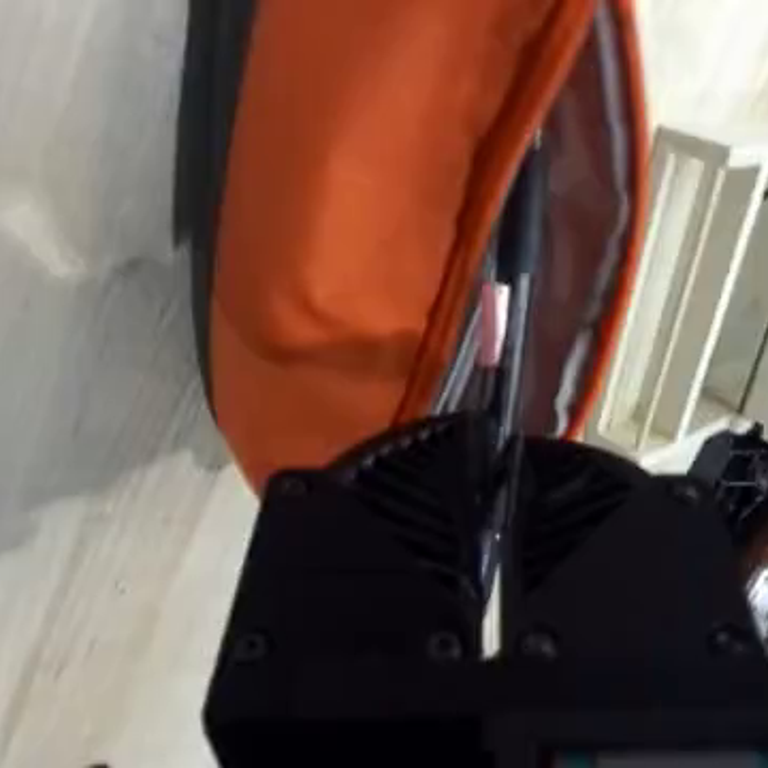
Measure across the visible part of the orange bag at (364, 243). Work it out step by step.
Real span ≈ 13.7 cm
Edge pixels: (190, 243), (636, 243)
Apparent span = 636 - 190 = 446 px
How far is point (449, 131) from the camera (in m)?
0.198
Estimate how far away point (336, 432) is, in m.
0.227
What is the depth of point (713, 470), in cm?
284.6
